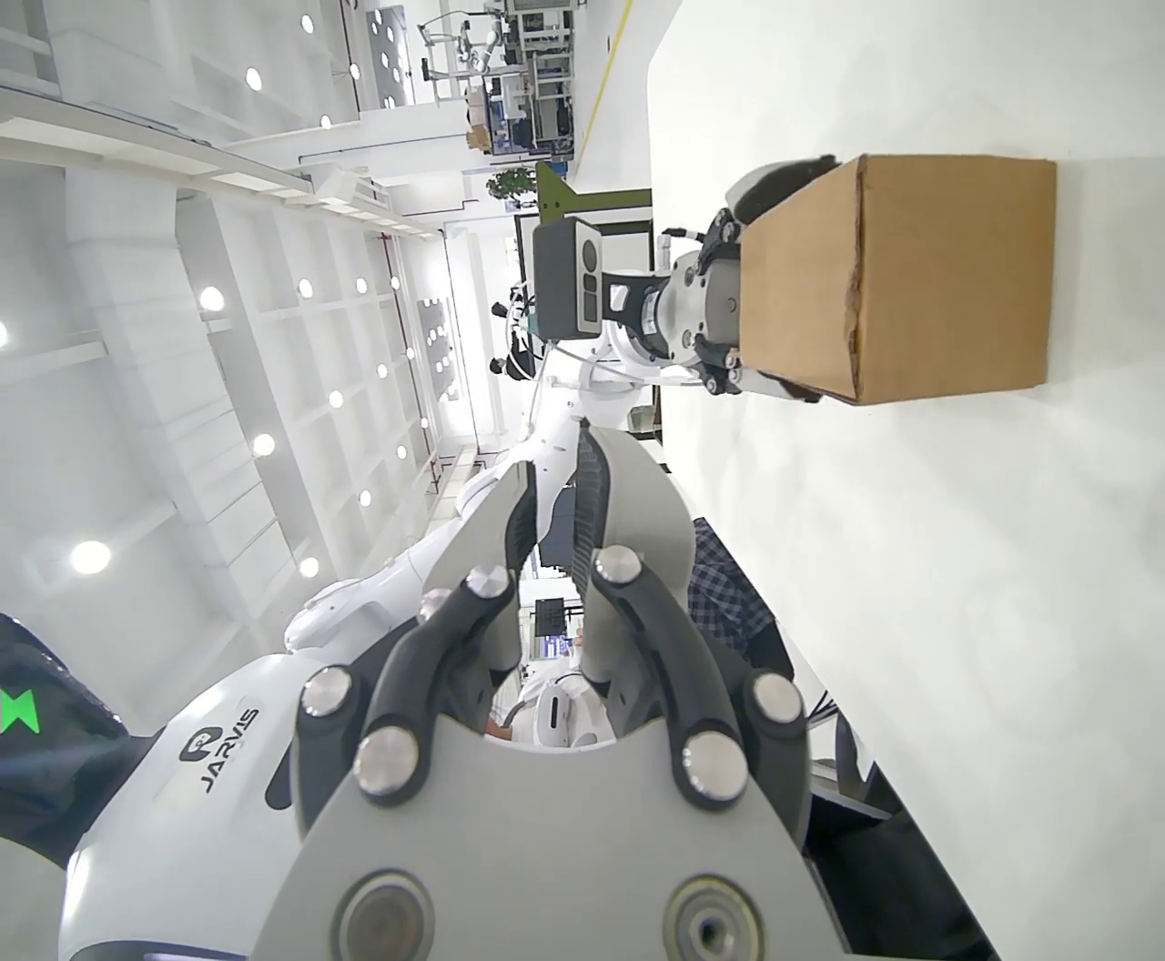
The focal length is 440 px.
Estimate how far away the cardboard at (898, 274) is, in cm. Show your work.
True size: about 8.0 cm
Edge pixels: (898, 156), (898, 399)
Apparent size = 399 - 156 = 243 px
Depth = focal length * true size / apparent size = 440 * 8.0 / 243 = 14.5 cm
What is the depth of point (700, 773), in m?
0.05
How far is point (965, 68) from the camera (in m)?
0.16
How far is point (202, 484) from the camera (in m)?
3.74
